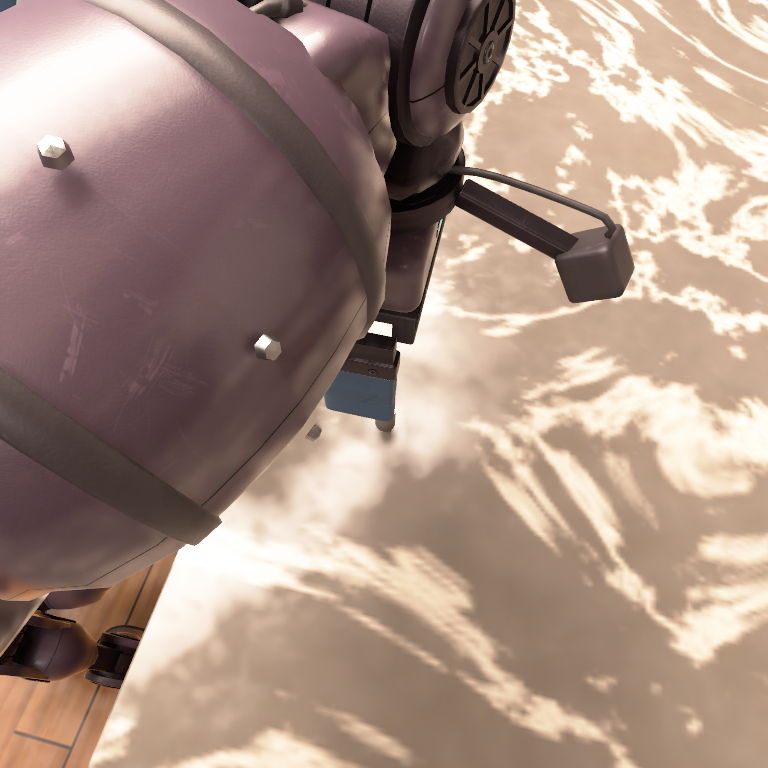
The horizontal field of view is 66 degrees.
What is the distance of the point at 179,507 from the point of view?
0.13 meters

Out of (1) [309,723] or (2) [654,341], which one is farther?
(2) [654,341]

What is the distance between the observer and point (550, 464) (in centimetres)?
45.7

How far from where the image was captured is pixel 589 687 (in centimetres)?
37.5

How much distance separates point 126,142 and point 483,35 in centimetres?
12.9

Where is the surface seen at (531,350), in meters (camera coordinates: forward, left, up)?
(0.514, -0.128, 0.029)

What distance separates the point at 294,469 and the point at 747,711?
33.7 cm

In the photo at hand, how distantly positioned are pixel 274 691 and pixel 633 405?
34.5cm

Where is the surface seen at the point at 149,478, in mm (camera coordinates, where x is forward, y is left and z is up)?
(117, 47, -19)

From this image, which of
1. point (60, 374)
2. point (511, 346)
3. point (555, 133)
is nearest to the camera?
point (60, 374)

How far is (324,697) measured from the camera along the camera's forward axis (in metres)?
0.37

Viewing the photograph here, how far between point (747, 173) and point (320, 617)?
2.077 feet

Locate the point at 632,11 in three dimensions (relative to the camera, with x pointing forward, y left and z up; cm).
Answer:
(82.5, -34.7, 51.9)

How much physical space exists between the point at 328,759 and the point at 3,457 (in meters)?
0.33

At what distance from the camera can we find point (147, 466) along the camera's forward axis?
0.388ft

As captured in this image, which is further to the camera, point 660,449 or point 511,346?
point 511,346

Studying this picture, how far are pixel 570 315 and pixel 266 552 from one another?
33.2cm

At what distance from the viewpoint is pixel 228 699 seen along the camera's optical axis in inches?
14.54

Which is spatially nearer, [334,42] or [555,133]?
[334,42]

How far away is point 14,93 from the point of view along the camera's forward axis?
10.7cm

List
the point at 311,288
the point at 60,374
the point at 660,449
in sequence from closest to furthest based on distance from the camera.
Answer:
the point at 60,374, the point at 311,288, the point at 660,449

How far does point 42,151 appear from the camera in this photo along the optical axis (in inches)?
3.91

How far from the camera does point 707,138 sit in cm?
67.5
